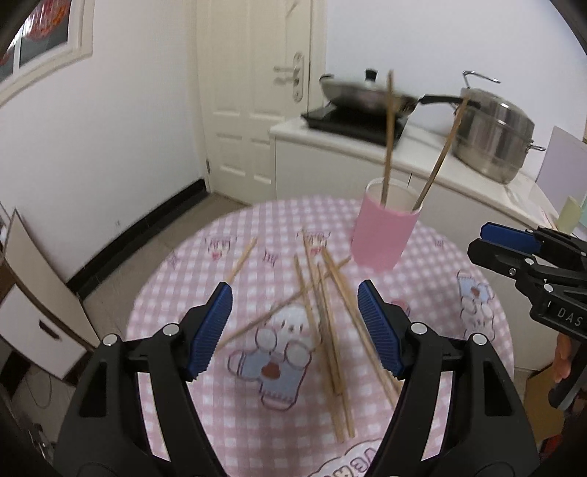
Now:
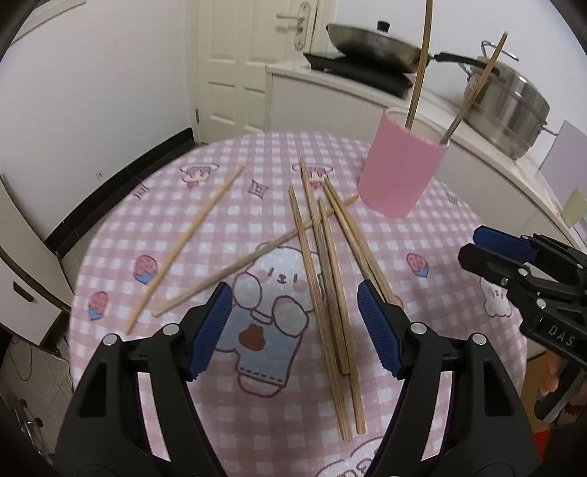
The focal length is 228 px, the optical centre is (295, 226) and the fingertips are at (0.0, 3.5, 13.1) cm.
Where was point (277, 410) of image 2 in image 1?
[290, 419]
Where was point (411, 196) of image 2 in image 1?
[394, 252]
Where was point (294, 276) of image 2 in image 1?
[300, 326]
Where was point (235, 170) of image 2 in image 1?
[250, 242]
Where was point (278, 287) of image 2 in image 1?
[289, 334]
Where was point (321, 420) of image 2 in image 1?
[321, 426]
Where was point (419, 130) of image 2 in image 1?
[394, 199]
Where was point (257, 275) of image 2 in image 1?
[273, 326]
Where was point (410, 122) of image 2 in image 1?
[385, 195]
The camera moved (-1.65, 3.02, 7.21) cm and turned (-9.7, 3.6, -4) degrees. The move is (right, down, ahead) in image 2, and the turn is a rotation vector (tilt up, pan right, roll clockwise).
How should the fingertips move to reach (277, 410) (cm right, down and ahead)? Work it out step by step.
In image 1: (290, 419)
Lens distortion: too large to triangulate
Depth ≈ 12.3 cm
Right of the camera ≈ -1.3 cm
Down from the camera ≈ 13.2 cm
Offset = (right, down, depth) - fingertips = (-1.3, 13.2, 12.3) - (0.0, 3.5, 13.1) = (-1.3, 9.7, -0.8) cm
Between the fingers? no
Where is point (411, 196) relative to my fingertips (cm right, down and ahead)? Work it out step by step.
In image 1: (394, 252)
Lens distortion: too large to triangulate
Depth ≈ 23.5 cm
Right of the camera ≈ 13.2 cm
Down from the camera ≈ -3.4 cm
Offset = (right, down, depth) - fingertips = (13.2, -3.4, 23.5) - (0.0, 3.5, 13.1) = (13.2, -6.9, 10.4) cm
Between the fingers? no
